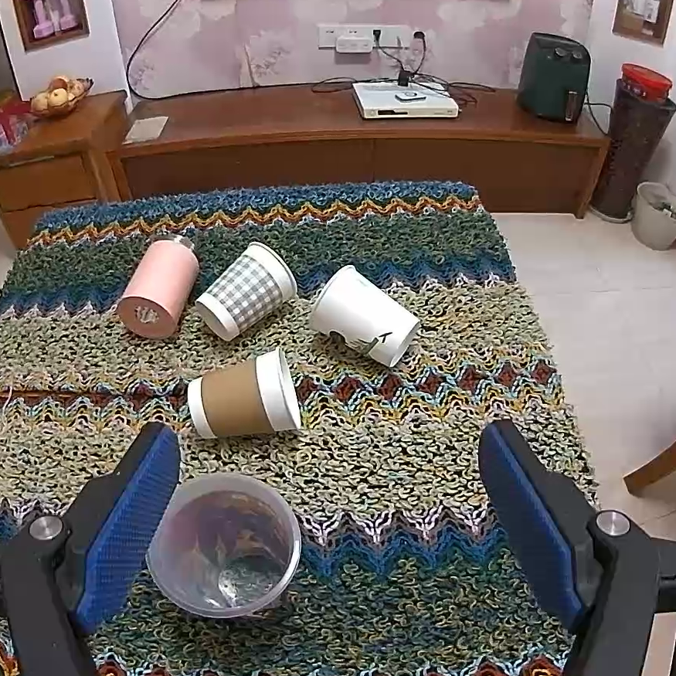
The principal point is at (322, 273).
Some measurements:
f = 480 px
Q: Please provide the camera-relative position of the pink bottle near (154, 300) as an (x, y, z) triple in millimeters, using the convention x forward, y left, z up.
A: (440, 171, 0)
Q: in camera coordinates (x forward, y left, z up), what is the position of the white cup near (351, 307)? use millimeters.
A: (428, -19, -6)
